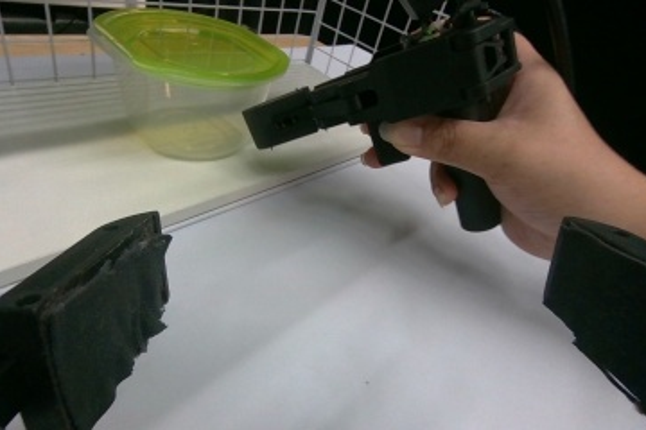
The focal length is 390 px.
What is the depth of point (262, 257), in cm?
21.9
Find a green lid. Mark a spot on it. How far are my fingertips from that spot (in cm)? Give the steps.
Where the fingertips would meet: pixel (352, 241), depth ≈ 11.4 cm
Green lid: pixel (191, 49), depth ≈ 25.1 cm
Ahead = object depth − fingertip depth = 25.1 − 11.4 = 13.7 cm
Right of the fingertips ≈ -9.3 cm
Down from the fingertips ≈ -11.5 cm
Distance = √(ahead² + right² + down²) = √(13.7² + (-9.3)² + (-11.5)²) = 20.2 cm
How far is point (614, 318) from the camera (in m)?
0.07
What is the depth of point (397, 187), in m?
0.32
